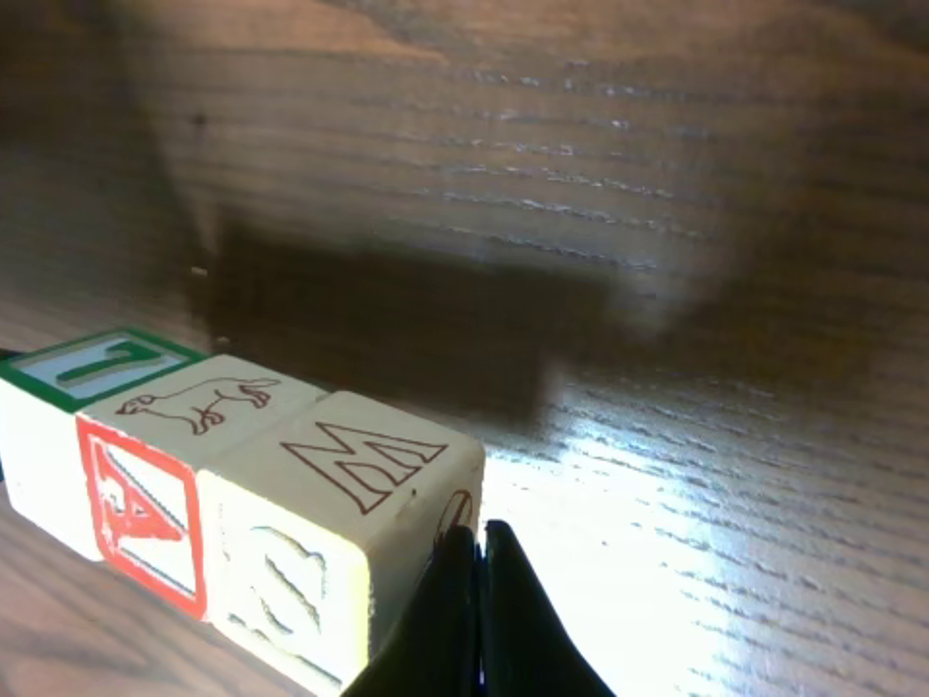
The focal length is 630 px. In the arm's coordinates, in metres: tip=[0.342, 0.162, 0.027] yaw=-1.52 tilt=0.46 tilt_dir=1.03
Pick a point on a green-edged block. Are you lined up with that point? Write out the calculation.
Green-edged block: pixel (93, 366)
Going straight down, the gripper lands at: (535, 486)
Error right in the picture ≈ -0.074 m
Error up in the picture ≈ 0.027 m
Picture right, in the arm's axes = (cos(yaw), sin(yaw)) = (cos(-1.52), sin(-1.52)) = (0.051, -0.999)
Picture up, in the arm's axes = (-sin(yaw), cos(yaw)) = (0.999, 0.051)
Move = error right × picture right + error up × picture up = -0.074 × (0.051, -0.999) + 0.027 × (0.999, 0.051) = (0.023, 0.075) m
Goal = tip + move = (0.342, 0.162) + (0.023, 0.075) = (0.365, 0.237) m
Distance to move = √(0.023² + 0.075²) = 0.078 m
Lined up (within 0.02 m)? 0.078 ≥ 0.02, so no
